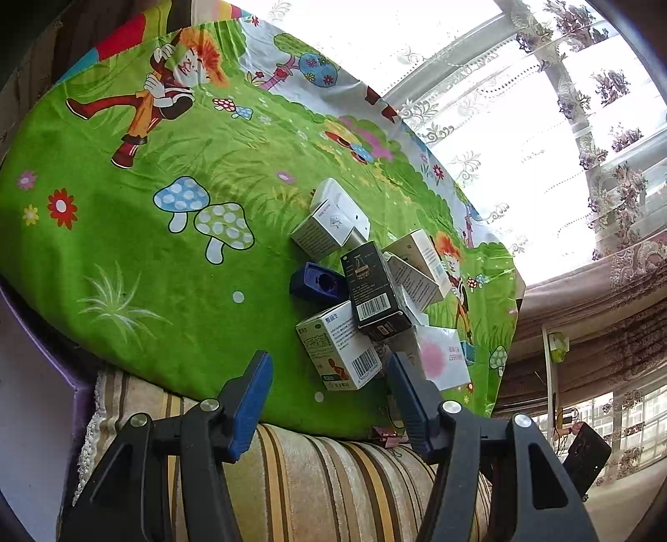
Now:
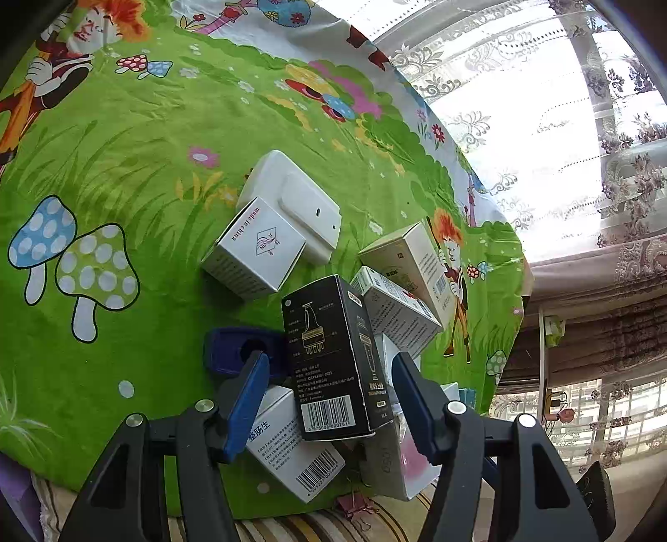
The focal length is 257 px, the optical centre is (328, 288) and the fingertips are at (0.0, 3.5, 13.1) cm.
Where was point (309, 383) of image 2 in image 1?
[361, 293]
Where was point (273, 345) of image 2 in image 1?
[336, 280]
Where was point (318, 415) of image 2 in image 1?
[367, 309]
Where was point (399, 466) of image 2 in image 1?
[420, 364]
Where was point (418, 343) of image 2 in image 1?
[425, 298]
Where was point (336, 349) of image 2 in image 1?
[376, 273]
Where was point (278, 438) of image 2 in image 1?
[342, 327]
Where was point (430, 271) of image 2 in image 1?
[431, 258]
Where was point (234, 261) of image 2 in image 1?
[319, 227]
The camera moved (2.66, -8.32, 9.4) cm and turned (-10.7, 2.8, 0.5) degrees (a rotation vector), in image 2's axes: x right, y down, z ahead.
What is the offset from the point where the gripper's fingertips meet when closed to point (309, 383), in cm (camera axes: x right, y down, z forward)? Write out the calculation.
Match in image 1: (361, 293)
Lens distortion: small
With the camera's turn undone = (361, 293) rotated by (10.7, -2.8, -0.5) degrees = (348, 244)
Shift in y = 244 − 383 = -139 px
Pixels from centre = 244 − 288 = -44 px
Depth = (focal length × move down − pixels from centre × move ahead) ÷ shift = (257 × (-8.32) − (-44) × 9.4) ÷ (-139) = (-2138.24 − (-413.6)) ÷ (-139) = -1724.64 ÷ (-139) = 12.4 cm
Right of the camera ≈ -1.0 cm
Down from the camera ≈ 4.9 cm
Offset = (right, down, depth) − fingertips = (-1.0, 4.9, 12.4) − (0.0, 3.5, 13.1) = (-1.0, 1.4, -0.7) cm
Would closing now pinch that exact spot? maybe
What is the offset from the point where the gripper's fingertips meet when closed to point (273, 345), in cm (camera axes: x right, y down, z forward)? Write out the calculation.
Match in image 1: (336, 280)
Lens distortion: small
With the camera's turn undone = (336, 280) rotated by (10.7, -2.8, -0.5) degrees = (323, 231)
Shift in y = 231 − 345 = -114 px
Pixels from centre = 231 − 288 = -57 px
Depth = (focal length × move down − pixels from centre × move ahead) ÷ shift = (257 × (-8.32) − (-57) × 9.4) ÷ (-114) = (-2138.24 − (-535.8)) ÷ (-114) = -1602.44 ÷ (-114) = 14.1 cm
Right of the camera = (x − centre x) × depth ÷ focal length = (273 − 328) × 14.1 ÷ 257 = -3.0 cm
Down from the camera = (y − centre y) × depth ÷ focal length = (345 − 288) × 14.1 ÷ 257 = 3.1 cm
Offset = (right, down, depth) − fingertips = (-3.0, 3.1, 14.1) − (0.0, 3.5, 13.1) = (-3.0, -0.4, 1.0) cm
Would closing now pinch that exact spot? maybe
